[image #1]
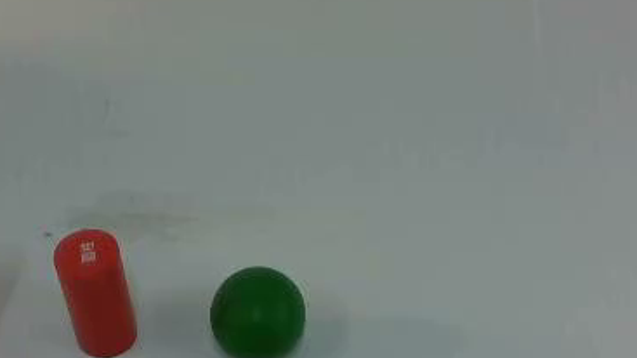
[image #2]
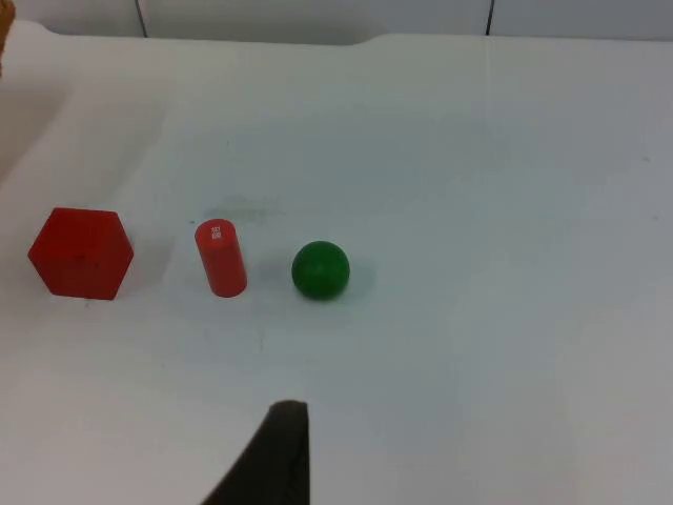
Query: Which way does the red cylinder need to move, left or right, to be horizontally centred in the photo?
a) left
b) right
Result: b) right
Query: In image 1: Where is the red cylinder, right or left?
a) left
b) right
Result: a) left
